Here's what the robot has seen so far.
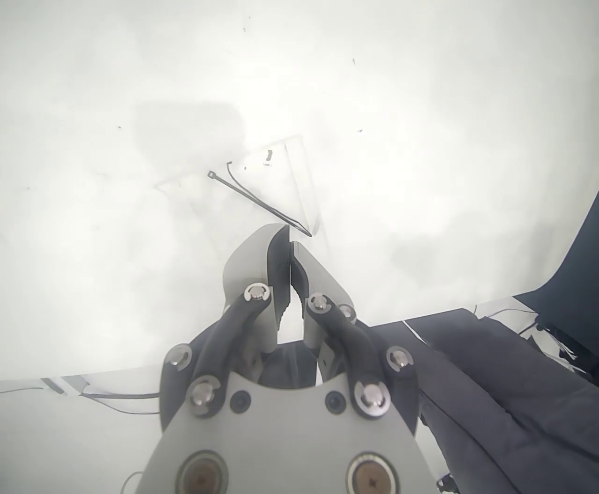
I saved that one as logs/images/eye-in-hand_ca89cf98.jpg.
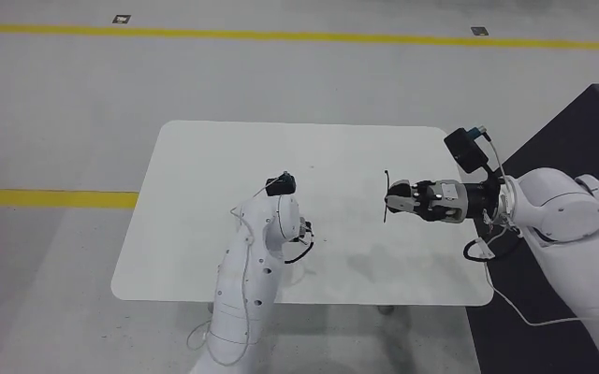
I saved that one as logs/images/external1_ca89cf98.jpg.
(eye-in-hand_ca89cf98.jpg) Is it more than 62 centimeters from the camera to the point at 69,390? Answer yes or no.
Yes.
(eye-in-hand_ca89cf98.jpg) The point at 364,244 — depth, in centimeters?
23.0
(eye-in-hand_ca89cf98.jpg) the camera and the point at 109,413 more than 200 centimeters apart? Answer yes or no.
No.
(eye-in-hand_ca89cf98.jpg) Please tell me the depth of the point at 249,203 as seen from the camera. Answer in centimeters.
18.3
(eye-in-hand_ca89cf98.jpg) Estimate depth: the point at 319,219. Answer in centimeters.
20.4
